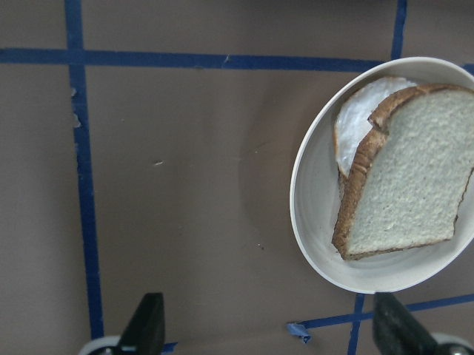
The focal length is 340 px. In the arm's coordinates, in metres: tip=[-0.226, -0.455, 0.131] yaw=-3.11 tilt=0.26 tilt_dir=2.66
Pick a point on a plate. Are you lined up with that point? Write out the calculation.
Plate: at (397, 270)
Spot straight below the gripper: (221, 216)
Offset right in the image ≈ 0.160 m
Offset up in the image ≈ -0.066 m
Image right, in the arm's axes = (cos(yaw), sin(yaw)) = (cos(-3.11), sin(-3.11)) = (-1.000, -0.032)
Image up, in the arm's axes = (-sin(yaw), cos(yaw)) = (0.032, -1.000)
Move = offset right × image right + offset up × image up = 0.160 × (-1.000, -0.032) + (-0.066) × (0.032, -1.000) = (-0.162, 0.061) m
Goal = tip + move = (-0.226, -0.455) + (-0.162, 0.061) = (-0.388, -0.394) m
Length of the move = √((-0.162)² + 0.061²) = 0.173 m
Lined up (within 0.02 m)? 0.173 ≥ 0.02, so no
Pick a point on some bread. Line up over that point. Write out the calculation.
Bread: at (410, 173)
Spot straight below the gripper: (221, 216)
Offset right in the image ≈ 0.138 m
Offset up in the image ≈ 0.035 m
Image right, in the arm's axes = (cos(yaw), sin(yaw)) = (cos(-3.11), sin(-3.11)) = (-1.000, -0.032)
Image up, in the arm's axes = (-sin(yaw), cos(yaw)) = (0.032, -1.000)
Move = offset right × image right + offset up × image up = 0.138 × (-1.000, -0.032) + 0.035 × (0.032, -1.000) = (-0.137, -0.039) m
Goal = tip + move = (-0.226, -0.455) + (-0.137, -0.039) = (-0.363, -0.494) m
Length of the move = √((-0.137)² + (-0.039)²) = 0.142 m
Lined up before moving (within 0.02 m)? 0.142 ≥ 0.02, so no
